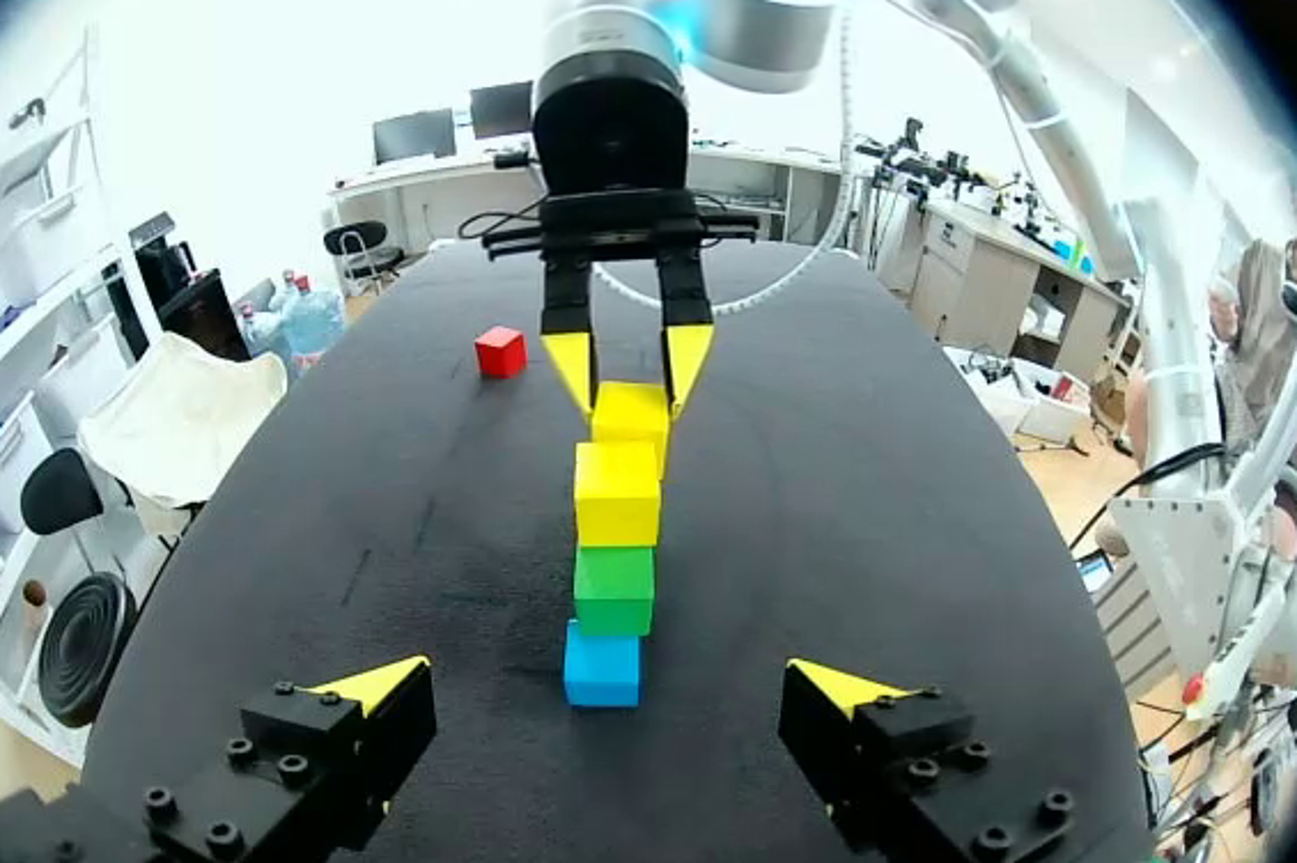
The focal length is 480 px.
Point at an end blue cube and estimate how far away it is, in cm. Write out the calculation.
Position in the image: (600, 664)
Opposite edges: (565, 663), (639, 663)
Size in the image = 639 - 565 = 74 px
Physical size: about 3.0 cm
Depth = focal length * physical size / size in the image = 480 * 3.0 / 74 = 19.5 cm
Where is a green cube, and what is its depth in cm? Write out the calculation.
Position in the image: (611, 581)
Opposite edges: (614, 547), (614, 634)
Size in the image = 634 - 547 = 87 px
Physical size: about 3.6 cm
Depth = focal length * physical size / size in the image = 480 * 3.6 / 87 = 19.9 cm
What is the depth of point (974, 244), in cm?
124.8
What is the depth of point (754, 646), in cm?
22.2
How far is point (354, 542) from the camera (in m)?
0.27
